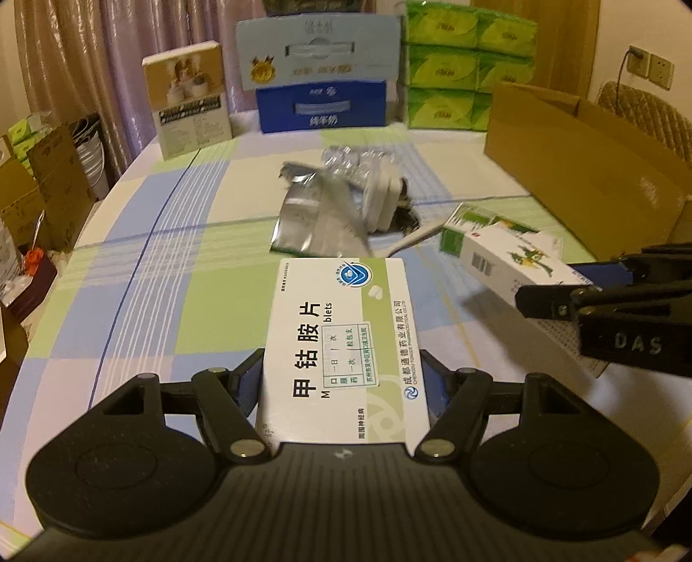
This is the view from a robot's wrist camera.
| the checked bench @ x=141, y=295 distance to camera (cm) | 25.9 |
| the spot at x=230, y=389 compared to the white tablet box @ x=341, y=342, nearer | spot at x=230, y=389 |
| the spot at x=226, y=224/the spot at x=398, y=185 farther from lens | spot at x=226, y=224 |
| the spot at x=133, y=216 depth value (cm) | 35.4 |
